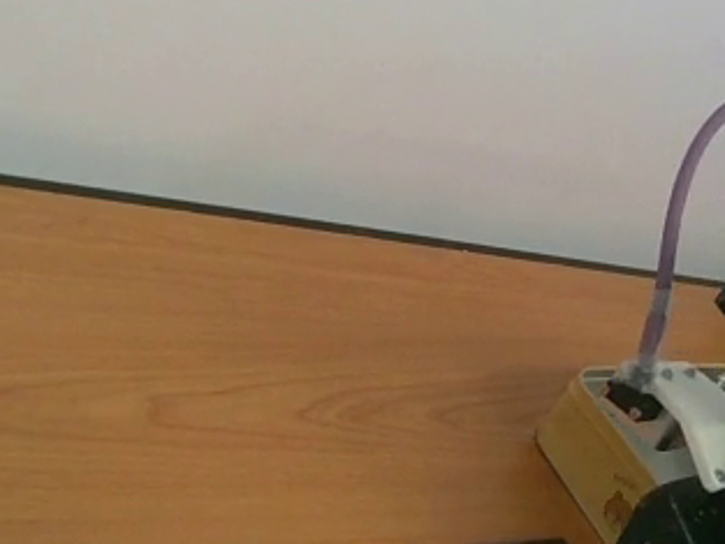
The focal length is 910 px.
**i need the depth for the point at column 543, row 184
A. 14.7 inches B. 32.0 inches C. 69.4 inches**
B

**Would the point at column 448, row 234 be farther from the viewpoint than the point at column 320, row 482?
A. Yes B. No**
A

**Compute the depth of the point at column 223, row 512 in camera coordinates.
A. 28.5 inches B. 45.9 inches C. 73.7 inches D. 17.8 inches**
D

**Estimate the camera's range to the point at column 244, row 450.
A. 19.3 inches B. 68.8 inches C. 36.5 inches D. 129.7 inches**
A

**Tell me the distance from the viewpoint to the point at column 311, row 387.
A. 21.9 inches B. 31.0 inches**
A

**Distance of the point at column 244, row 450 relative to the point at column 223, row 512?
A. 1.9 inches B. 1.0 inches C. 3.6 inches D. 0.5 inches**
A

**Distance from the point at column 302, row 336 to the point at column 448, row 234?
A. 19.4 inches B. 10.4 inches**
B

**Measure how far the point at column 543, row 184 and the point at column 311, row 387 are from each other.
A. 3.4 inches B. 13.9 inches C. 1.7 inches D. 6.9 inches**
B

